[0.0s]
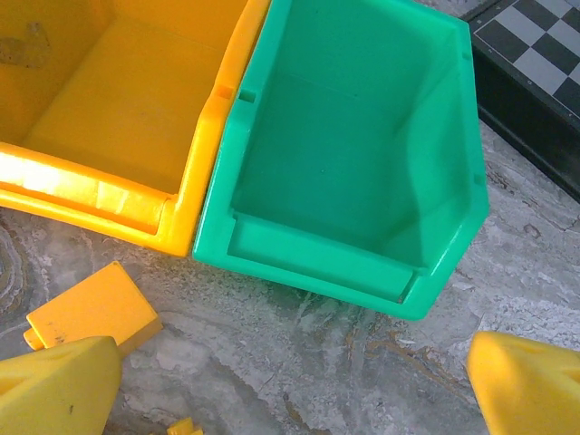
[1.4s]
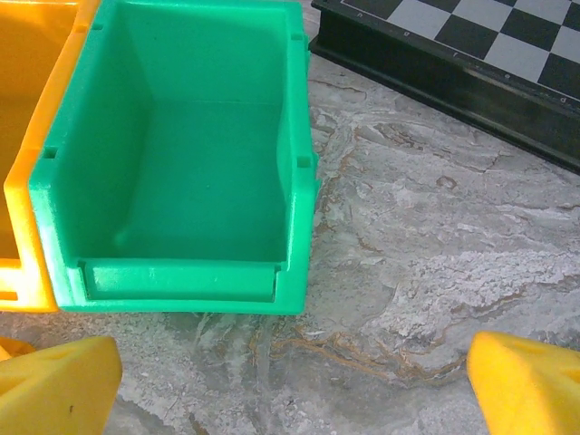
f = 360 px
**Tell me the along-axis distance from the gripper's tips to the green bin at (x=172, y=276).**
The green bin at (x=172, y=276): 0.071 meters.

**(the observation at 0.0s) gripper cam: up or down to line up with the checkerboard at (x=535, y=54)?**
Shift up, then it points at the checkerboard at (x=535, y=54).

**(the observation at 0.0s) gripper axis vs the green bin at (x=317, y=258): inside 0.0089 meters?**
No.

